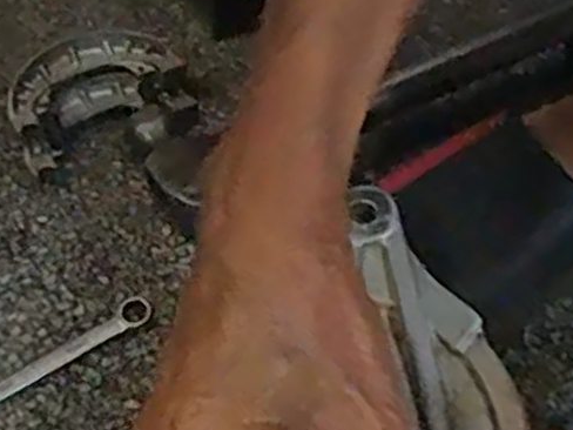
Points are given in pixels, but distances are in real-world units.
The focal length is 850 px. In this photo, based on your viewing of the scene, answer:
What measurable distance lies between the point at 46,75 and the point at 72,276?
0.117m

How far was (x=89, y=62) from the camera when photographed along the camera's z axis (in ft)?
1.528

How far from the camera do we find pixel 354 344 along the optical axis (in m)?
0.219

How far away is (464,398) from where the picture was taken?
321 millimetres

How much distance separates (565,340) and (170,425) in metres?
0.246

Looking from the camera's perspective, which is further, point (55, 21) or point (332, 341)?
point (55, 21)

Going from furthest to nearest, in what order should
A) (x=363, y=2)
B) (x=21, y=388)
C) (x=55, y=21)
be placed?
1. (x=55, y=21)
2. (x=21, y=388)
3. (x=363, y=2)

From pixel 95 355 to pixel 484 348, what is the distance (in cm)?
16.6

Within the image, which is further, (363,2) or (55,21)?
(55,21)

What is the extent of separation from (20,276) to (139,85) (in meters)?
0.136

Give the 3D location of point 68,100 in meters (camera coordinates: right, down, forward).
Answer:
(-0.123, -0.065, 0.468)

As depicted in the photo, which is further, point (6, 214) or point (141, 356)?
point (6, 214)

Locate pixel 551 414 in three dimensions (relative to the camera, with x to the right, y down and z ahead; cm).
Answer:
(10.9, 8.3, 38.3)

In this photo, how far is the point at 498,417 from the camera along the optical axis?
317 millimetres

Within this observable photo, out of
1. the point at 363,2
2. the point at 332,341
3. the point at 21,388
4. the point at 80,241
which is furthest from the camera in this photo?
the point at 80,241

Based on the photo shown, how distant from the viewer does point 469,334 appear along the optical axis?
0.331m

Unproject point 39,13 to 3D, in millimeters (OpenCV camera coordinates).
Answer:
(-168, -137, 559)

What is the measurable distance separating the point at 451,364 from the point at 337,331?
0.396ft

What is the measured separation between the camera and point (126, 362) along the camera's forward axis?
379mm

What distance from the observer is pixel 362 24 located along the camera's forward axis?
256 millimetres

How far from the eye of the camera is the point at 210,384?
213mm

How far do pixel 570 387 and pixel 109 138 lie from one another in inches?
10.17

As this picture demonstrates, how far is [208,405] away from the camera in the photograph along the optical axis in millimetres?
210
